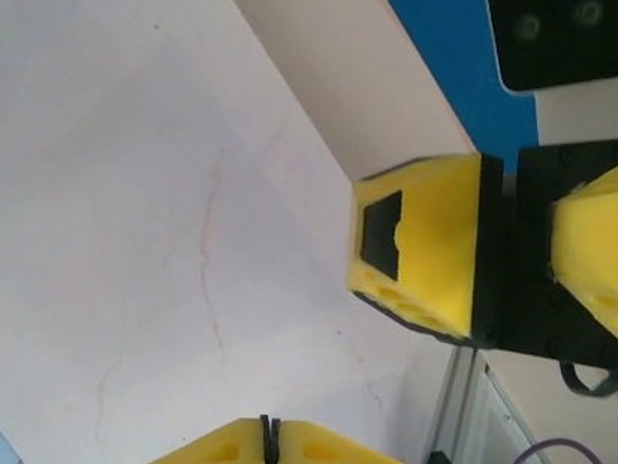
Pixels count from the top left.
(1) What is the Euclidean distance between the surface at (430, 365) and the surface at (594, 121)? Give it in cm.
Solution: Best guess: 50.1 cm.
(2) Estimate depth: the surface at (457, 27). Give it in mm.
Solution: 613 mm, roughly.
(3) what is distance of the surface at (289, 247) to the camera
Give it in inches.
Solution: I'd estimate 20.9 in.
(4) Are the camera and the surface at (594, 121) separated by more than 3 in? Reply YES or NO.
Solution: YES
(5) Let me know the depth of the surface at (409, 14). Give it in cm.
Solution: Roughly 62.3 cm from the viewpoint.
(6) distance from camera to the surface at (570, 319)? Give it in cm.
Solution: The depth is 18.6 cm.
